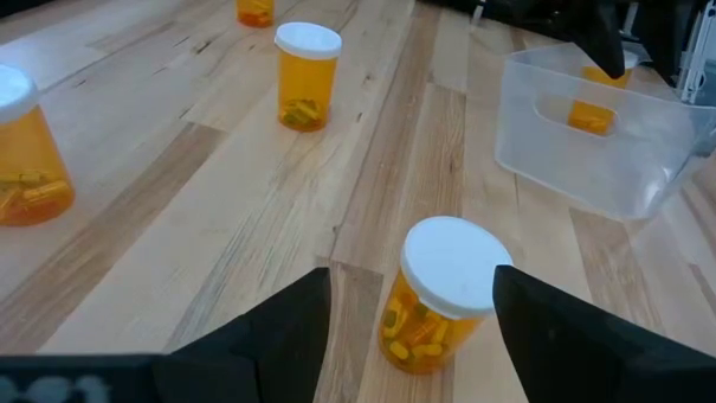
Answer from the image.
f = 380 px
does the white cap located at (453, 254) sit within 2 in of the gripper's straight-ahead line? yes
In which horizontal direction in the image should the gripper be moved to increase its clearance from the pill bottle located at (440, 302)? left
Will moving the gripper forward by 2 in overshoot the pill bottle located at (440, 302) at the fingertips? yes
